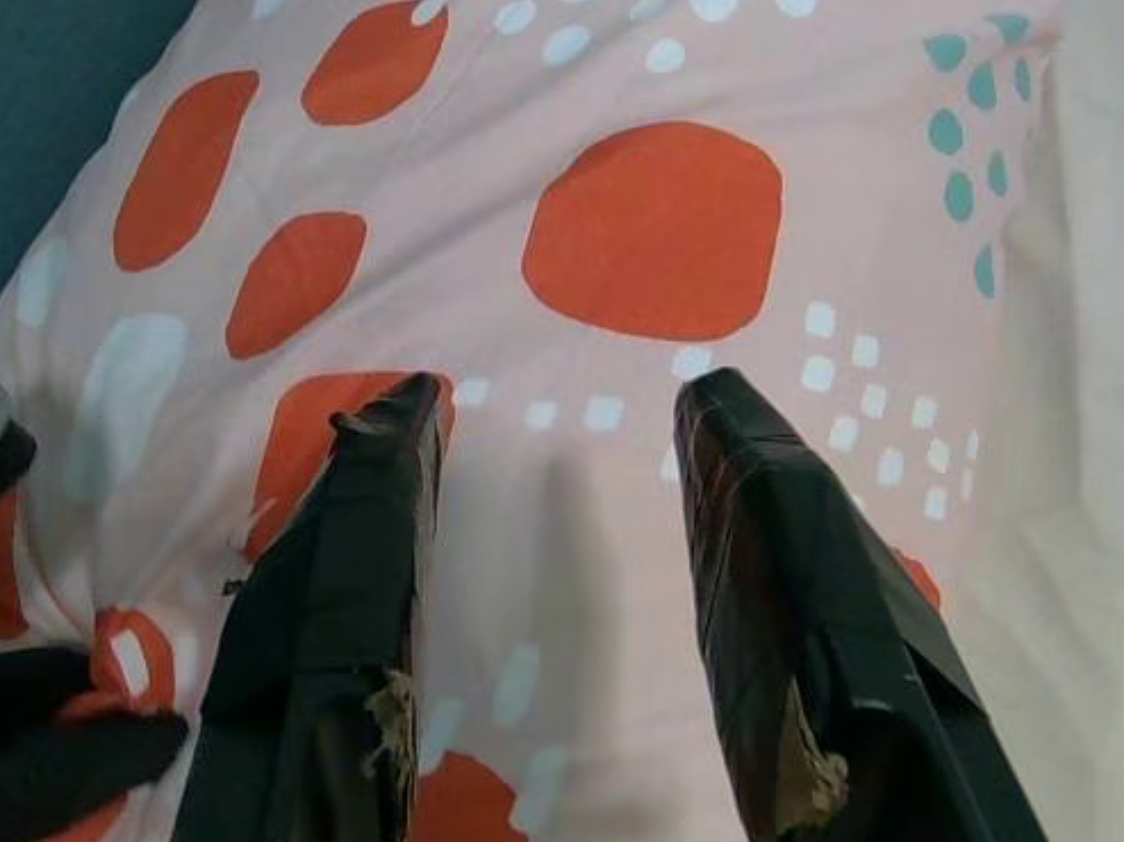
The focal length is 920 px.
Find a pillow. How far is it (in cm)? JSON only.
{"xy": [647, 219], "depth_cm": 20.6}
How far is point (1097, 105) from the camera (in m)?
0.320
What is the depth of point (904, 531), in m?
0.207
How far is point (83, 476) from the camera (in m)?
0.214
